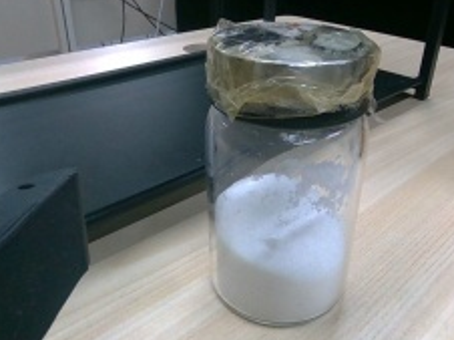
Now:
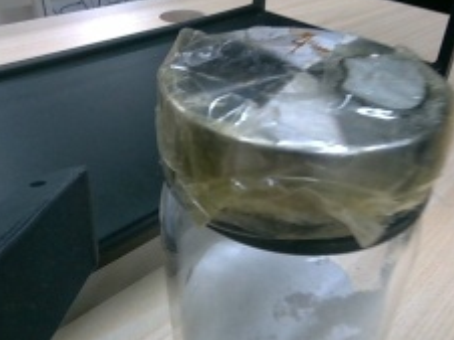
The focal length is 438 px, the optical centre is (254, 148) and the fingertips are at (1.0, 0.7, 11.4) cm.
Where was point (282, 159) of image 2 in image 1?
[278, 68]
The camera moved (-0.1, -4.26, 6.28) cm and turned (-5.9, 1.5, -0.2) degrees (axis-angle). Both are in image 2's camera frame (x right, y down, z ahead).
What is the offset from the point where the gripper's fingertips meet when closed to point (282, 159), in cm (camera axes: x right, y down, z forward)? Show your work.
Same point in image 1: (278, 68)
Lens distortion: small
Without the rotation = (278, 68) rotated by (5.9, -1.5, 0.2) degrees = (267, 21)
Disparity in y = 21 - 159 = -138 px
Pixels from centre = 21 - 148 = -127 px
Depth = (focal length * move down - pixels from centre * move ahead) / disparity = (438 * (-4.26) - (-127) * 6.28) / (-138) = (-1865.88 - (-797.56)) / (-138) = -1068.32 / (-138) = 7.7 cm
Right of the camera = (x - centre x) * depth / focal length = (282 - 254) * 7.7 / 438 = 0.5 cm
Down from the camera = (y - centre y) * depth / focal length = (159 - 148) * 7.7 / 438 = 0.2 cm
From the fingertips = (right, down, depth) - fingertips = (0.5, 0.2, 7.7) - (1.0, 0.7, 11.4) = (-0.5, -0.5, -3.7) cm
Between the fingers? maybe
